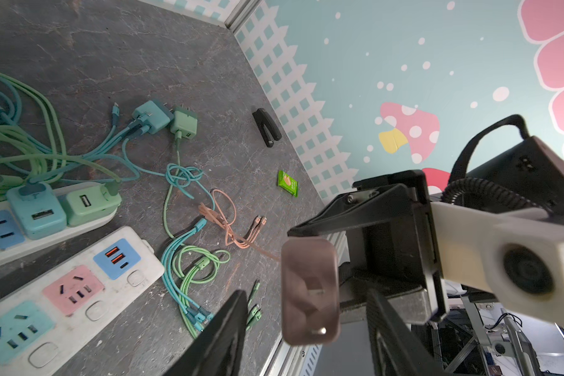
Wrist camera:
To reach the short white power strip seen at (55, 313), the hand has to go left.
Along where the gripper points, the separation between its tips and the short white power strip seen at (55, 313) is 6.7 centimetres.
